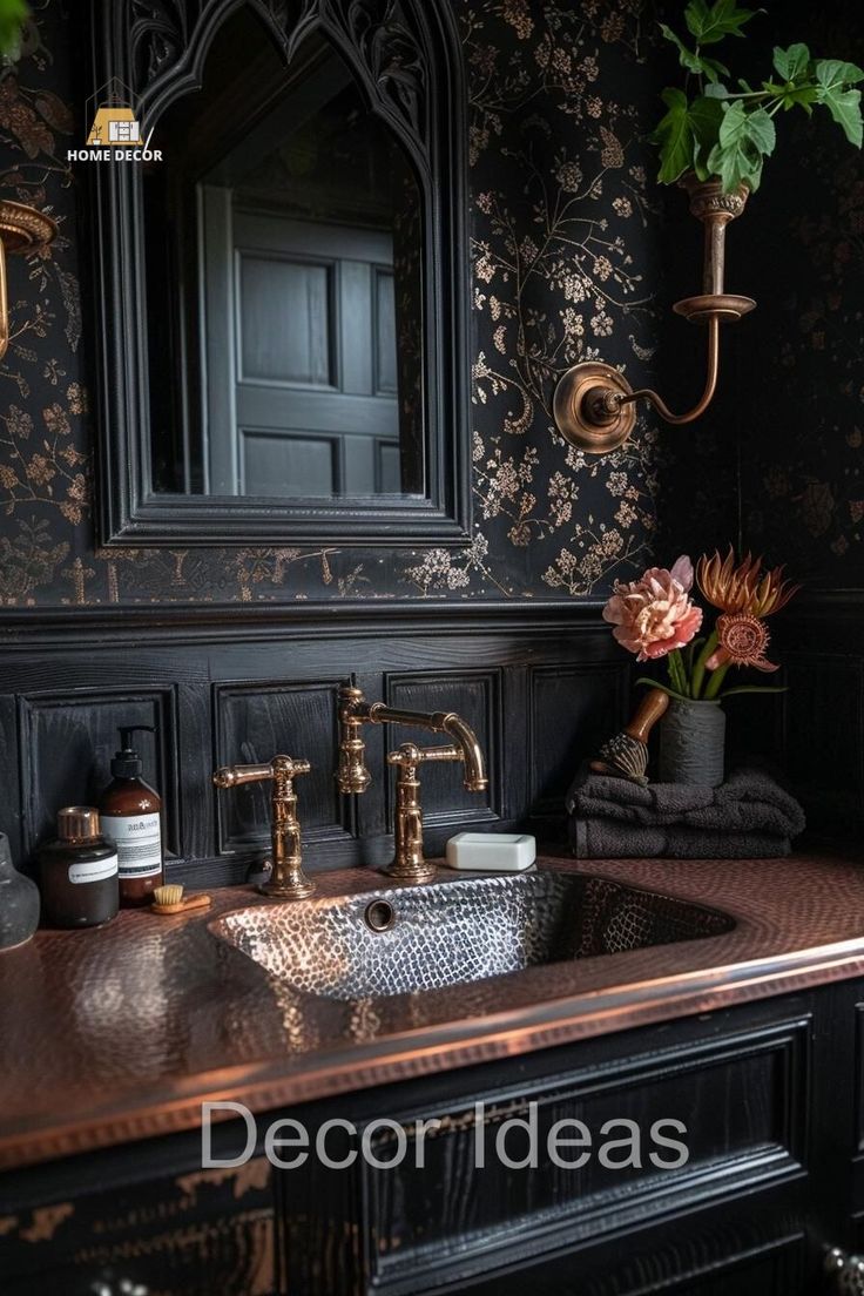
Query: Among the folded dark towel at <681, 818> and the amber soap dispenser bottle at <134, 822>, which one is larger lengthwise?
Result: Judging true size, the larger of the folded dark towel at <681, 818> and the amber soap dispenser bottle at <134, 822> is the folded dark towel.
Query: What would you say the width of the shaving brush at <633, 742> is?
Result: The width of the shaving brush at <633, 742> is 0.04 meters.
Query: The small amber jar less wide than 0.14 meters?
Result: yep
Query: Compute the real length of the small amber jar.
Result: At full length, the small amber jar measures close to 0.12 meters.
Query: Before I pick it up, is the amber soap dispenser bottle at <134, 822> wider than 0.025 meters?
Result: yep
